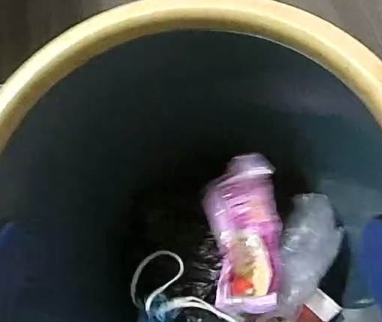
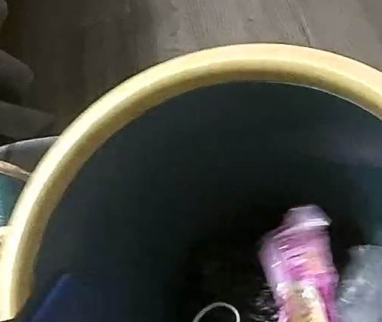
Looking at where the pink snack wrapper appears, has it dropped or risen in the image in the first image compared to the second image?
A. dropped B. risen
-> B. risen
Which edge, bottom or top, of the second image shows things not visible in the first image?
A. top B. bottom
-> A. top
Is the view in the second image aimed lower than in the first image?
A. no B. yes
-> A. no
